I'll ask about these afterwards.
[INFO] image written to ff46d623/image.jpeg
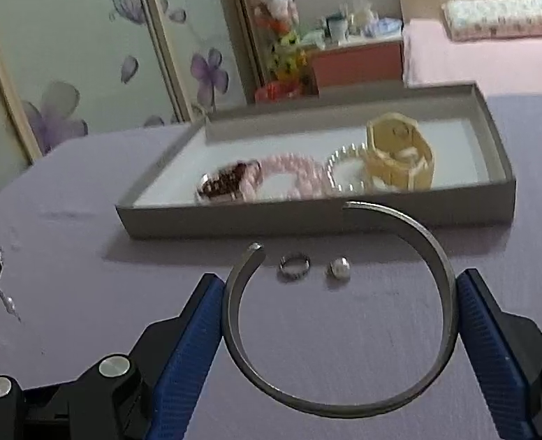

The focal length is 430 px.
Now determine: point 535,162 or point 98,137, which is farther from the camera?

point 98,137

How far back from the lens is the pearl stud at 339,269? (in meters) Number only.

0.275

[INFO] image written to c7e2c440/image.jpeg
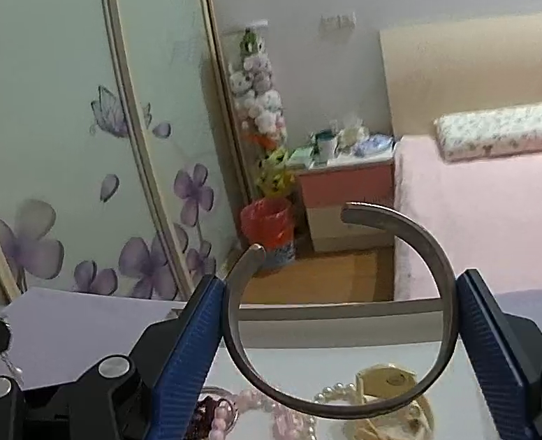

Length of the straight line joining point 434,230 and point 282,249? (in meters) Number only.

1.001

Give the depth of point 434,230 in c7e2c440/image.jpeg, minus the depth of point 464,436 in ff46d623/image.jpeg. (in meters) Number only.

1.032

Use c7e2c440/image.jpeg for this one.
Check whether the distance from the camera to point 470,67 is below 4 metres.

Yes

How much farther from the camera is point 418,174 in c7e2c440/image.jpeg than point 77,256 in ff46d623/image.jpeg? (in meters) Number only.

1.240

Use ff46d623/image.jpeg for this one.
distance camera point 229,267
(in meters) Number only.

0.318

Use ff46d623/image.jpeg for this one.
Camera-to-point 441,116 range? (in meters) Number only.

0.420

